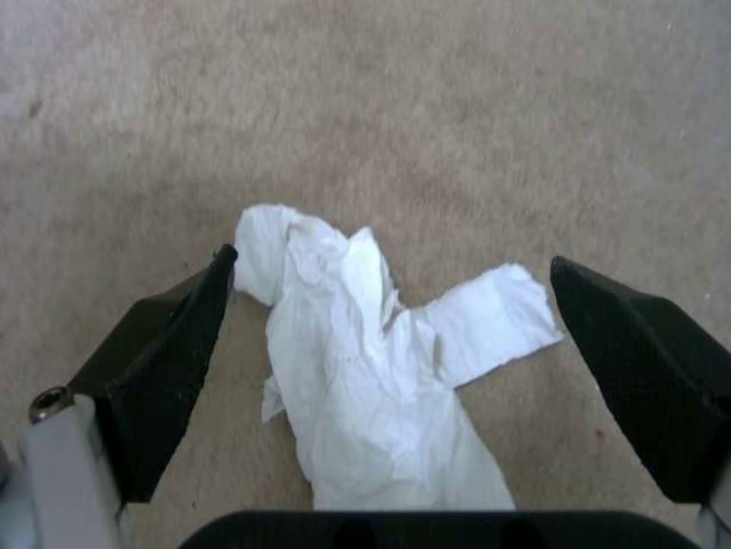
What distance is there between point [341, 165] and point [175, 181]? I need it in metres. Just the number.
0.098

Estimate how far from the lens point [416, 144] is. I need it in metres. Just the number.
0.226

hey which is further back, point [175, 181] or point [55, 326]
point [175, 181]

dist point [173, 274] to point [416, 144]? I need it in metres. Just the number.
0.158

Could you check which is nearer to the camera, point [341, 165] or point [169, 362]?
point [169, 362]

